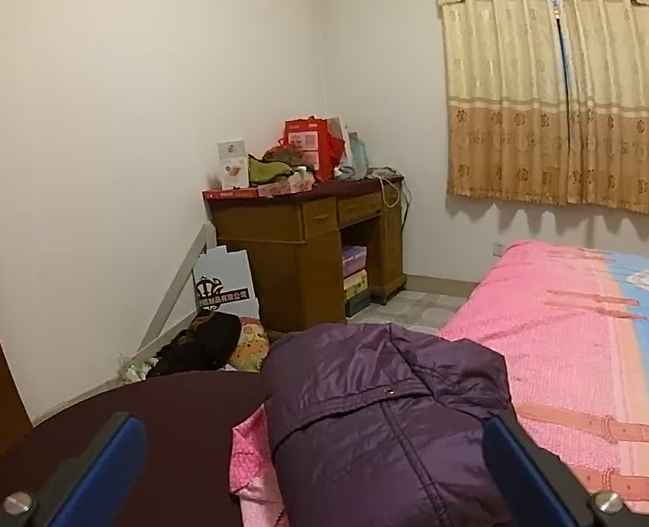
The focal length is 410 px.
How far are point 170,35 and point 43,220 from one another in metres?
1.00

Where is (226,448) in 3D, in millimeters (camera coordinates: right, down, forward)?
(-116, 217, 436)

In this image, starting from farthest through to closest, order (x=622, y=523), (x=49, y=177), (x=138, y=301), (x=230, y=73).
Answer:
1. (x=230, y=73)
2. (x=138, y=301)
3. (x=49, y=177)
4. (x=622, y=523)

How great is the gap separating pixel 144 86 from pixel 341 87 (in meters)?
1.40

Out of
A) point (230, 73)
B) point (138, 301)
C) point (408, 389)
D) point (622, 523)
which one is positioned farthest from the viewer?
point (230, 73)

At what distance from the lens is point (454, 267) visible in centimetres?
237.0

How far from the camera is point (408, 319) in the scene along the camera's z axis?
2.15 m

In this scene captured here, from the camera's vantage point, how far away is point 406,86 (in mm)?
2296

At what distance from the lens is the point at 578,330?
2.230ft

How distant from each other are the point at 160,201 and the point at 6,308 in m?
0.79

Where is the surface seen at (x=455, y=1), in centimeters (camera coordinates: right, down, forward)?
(76.7, -154.8, 193.6)

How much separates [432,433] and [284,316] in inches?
57.87

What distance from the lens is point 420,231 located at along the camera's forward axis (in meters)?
2.45

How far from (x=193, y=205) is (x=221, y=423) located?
1.49 metres

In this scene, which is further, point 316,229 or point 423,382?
point 316,229

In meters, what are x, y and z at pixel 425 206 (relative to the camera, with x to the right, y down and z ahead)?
(0.612, -0.352, 2.407)

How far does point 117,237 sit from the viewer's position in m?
1.49

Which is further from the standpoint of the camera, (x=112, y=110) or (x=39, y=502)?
(x=112, y=110)

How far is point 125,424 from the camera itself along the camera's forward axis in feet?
0.31

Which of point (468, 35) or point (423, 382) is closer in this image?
point (423, 382)

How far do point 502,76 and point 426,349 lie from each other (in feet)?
6.76

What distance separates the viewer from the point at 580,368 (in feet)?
1.92

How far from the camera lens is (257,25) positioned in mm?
2008
